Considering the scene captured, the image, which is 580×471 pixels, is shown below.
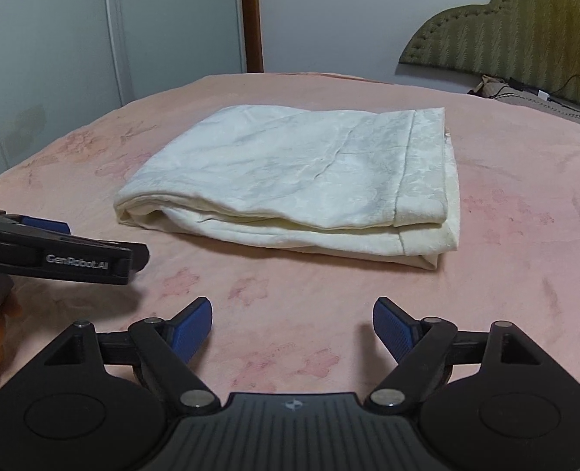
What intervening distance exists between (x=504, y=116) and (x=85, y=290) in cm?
68.7

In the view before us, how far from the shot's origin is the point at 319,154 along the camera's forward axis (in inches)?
11.03

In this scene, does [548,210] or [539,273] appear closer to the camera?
[539,273]

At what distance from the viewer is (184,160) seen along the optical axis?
11.41 inches

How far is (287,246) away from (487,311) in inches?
5.34

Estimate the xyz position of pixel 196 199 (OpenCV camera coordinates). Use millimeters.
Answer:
(-67, -26, 224)

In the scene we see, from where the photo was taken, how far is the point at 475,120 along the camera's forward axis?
18.35 inches

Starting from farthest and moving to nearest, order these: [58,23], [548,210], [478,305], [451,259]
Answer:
[58,23] > [548,210] > [451,259] > [478,305]

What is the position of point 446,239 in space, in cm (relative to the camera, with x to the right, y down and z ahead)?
(9.6, 0.3, 18.3)

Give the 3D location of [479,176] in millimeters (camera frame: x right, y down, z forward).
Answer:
(204, -63, 304)

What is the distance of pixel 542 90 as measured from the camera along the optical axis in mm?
983

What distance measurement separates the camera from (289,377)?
149 mm

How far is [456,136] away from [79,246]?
457mm

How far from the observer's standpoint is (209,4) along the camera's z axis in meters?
1.163

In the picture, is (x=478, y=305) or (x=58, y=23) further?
(x=58, y=23)

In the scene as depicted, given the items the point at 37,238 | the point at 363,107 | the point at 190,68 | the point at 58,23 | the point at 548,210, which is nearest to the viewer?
the point at 37,238

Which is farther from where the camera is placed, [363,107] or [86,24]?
[86,24]

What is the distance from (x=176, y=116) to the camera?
50.7 centimetres

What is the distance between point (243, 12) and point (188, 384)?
179.6 cm

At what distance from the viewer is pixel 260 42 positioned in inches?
59.51

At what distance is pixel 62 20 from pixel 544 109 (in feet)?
5.167

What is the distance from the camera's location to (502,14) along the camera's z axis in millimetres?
906

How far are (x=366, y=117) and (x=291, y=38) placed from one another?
1.436 metres
